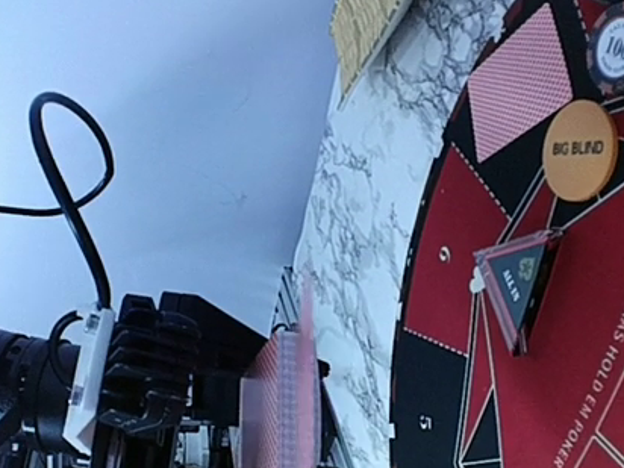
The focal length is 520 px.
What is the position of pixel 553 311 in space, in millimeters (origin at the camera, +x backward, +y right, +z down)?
(-235, 118, 38)

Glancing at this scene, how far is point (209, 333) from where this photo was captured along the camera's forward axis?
0.772ft

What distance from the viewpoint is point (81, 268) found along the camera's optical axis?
715 mm

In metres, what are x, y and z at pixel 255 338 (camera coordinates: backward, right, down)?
(-0.246, -0.027, 0.050)

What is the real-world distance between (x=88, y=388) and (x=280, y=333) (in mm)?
81

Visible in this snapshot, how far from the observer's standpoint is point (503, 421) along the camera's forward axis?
0.26 meters

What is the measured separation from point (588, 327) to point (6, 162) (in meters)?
0.69

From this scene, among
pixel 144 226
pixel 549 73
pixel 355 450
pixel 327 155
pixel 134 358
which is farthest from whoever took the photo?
pixel 144 226

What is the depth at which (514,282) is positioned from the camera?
258 millimetres

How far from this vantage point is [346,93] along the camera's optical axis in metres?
0.48

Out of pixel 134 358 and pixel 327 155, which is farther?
pixel 327 155

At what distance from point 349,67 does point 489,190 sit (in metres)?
0.26

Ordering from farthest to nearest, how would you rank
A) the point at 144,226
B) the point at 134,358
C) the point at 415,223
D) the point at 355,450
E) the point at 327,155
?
the point at 144,226, the point at 327,155, the point at 355,450, the point at 415,223, the point at 134,358

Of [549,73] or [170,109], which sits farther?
[170,109]

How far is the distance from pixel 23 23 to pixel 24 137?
15.1 cm

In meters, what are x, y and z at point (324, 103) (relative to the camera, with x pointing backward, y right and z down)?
(-0.673, 0.017, -0.171)

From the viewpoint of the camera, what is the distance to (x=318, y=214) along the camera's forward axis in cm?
63.6

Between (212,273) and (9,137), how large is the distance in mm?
353

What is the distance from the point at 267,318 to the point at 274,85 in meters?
0.37

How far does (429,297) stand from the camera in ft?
1.17

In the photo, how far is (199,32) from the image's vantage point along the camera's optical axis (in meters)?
0.60

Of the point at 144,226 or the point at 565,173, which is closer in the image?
the point at 565,173

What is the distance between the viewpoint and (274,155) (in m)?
0.70
